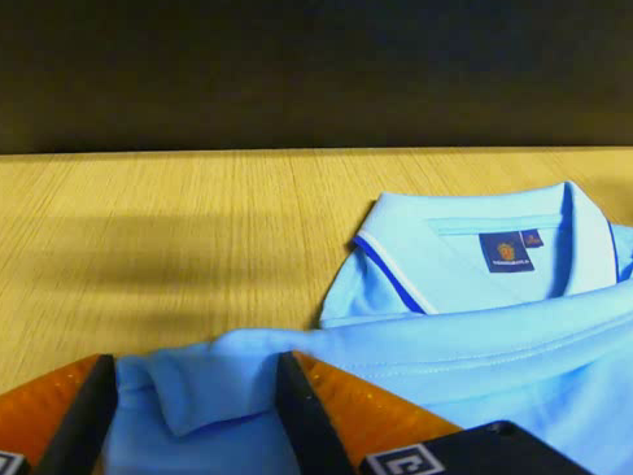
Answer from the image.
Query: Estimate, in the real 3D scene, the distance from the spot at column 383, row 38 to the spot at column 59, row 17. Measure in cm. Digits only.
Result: 16.2
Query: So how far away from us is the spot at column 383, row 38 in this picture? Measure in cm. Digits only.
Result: 18.5
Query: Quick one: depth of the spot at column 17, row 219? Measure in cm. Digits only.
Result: 20.9
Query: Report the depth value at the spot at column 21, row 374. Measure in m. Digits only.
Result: 0.149
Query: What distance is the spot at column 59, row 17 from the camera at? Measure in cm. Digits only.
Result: 13.9
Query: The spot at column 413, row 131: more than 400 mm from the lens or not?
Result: No.
